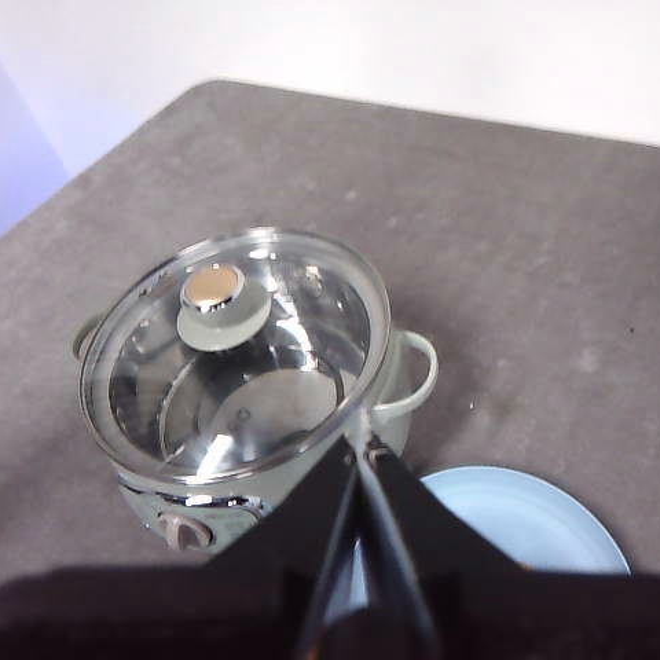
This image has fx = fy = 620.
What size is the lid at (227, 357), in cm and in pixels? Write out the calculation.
Actual size ≈ 23.6 cm
Endpoints: (92, 425), (380, 281)
Size in pixels = √((380 - 92)² + (425 - 281)²) = 322 px
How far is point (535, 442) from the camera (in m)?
0.52
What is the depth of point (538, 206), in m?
0.71
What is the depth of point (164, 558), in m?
0.51
